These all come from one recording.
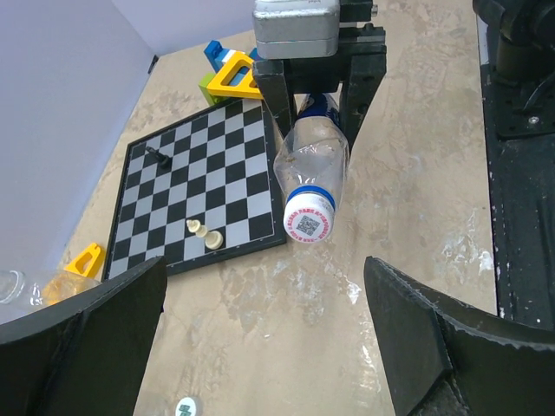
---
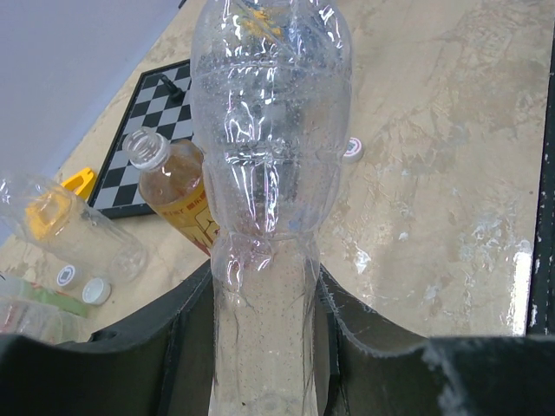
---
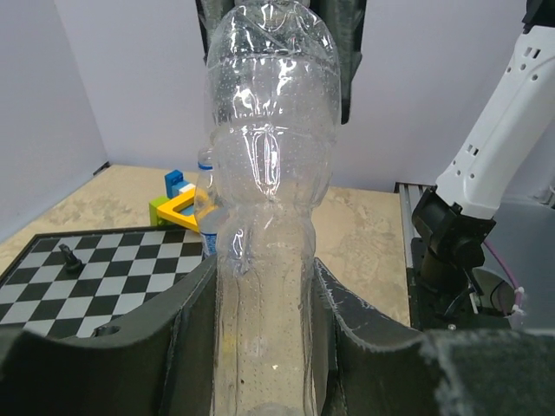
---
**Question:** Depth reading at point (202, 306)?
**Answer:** The image puts point (202, 306) at a depth of 11.4 cm.

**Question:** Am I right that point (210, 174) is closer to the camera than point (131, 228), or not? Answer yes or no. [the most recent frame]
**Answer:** yes

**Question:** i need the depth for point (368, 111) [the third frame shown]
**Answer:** From the lens, point (368, 111) is about 67.2 cm away.

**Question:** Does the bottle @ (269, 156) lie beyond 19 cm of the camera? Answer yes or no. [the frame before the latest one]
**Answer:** no

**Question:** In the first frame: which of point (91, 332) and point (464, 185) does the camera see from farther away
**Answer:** Of point (91, 332) and point (464, 185), the one with the larger depth is point (464, 185).

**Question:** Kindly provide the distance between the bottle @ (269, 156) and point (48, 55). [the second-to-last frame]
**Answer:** Straight-line distance, the bottle @ (269, 156) to point (48, 55): 68.3 cm.

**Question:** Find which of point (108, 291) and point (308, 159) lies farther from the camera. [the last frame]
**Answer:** Ranking point (108, 291) and point (308, 159) by depth, the farther comes out as point (108, 291).

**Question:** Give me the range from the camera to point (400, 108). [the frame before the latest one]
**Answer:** Seen from the camera, point (400, 108) lies at a depth of 41.6 cm.

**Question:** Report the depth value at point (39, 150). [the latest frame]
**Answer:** Measured from the camera, point (39, 150) is 69.2 cm away.

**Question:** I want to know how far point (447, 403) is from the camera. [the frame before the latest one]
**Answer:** Relative to the camera, point (447, 403) sits at a depth of 3.0 cm.

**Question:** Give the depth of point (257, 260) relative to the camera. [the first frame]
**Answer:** Looking through the camera, point (257, 260) is about 45.6 cm away.

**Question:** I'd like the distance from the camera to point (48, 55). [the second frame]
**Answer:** The camera is separated from point (48, 55) by 58.2 cm.

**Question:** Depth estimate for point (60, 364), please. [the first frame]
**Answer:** From the look of it, point (60, 364) is 7.7 cm from the camera.

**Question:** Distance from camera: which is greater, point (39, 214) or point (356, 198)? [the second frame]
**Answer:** Out of point (39, 214) and point (356, 198), the one further from the camera is point (356, 198).

